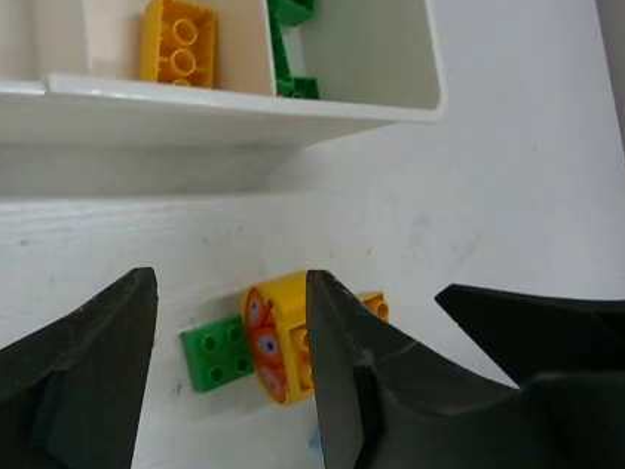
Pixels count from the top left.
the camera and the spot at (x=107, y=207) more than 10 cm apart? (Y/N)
Y

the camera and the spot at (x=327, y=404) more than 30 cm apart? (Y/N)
N

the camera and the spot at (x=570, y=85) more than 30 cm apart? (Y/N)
Y

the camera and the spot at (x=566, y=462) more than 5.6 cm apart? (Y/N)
N

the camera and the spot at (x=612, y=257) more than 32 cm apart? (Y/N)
Y

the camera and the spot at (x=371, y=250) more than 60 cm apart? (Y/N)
N

